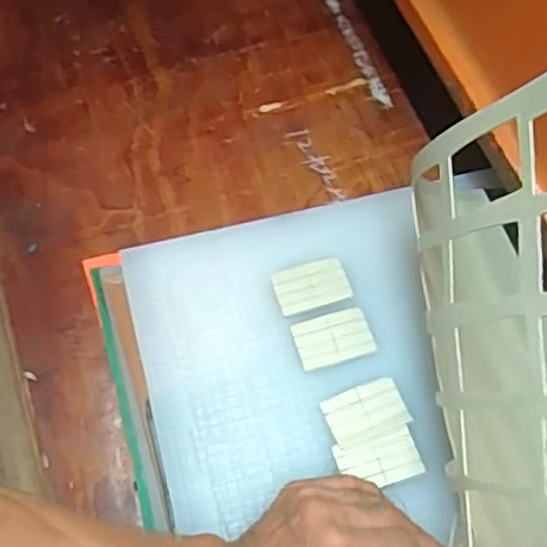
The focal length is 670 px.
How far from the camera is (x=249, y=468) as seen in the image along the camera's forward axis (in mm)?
472

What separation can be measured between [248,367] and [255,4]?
42.0 centimetres

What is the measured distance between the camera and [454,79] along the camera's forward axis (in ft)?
1.767

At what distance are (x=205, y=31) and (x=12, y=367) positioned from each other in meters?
0.399

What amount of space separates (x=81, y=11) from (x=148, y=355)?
0.419m

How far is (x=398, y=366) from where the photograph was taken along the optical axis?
0.507 metres

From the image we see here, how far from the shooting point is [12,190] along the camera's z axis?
630mm

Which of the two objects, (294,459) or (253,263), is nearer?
(294,459)

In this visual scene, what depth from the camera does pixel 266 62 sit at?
0.703 meters

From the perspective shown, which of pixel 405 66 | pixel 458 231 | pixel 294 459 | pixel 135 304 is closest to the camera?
pixel 458 231

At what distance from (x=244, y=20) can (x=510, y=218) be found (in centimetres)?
47.7

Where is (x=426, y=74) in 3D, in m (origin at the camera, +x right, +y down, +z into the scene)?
(0.147, -0.190, 0.666)

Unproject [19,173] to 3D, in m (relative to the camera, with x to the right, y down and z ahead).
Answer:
(-0.236, -0.092, 0.641)

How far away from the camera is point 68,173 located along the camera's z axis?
64.0 centimetres

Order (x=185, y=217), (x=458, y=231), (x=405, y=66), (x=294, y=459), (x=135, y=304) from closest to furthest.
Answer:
(x=458, y=231) → (x=294, y=459) → (x=135, y=304) → (x=185, y=217) → (x=405, y=66)

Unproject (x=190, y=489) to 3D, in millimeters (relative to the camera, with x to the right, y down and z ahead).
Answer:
(-59, 153, 466)

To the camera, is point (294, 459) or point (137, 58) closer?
point (294, 459)

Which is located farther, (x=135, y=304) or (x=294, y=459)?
(x=135, y=304)

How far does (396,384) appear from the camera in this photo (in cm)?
50.2

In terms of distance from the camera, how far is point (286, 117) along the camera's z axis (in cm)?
68.0

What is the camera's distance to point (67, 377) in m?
0.544

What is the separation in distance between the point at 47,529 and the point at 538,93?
1.122ft

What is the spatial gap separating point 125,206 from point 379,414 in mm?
300
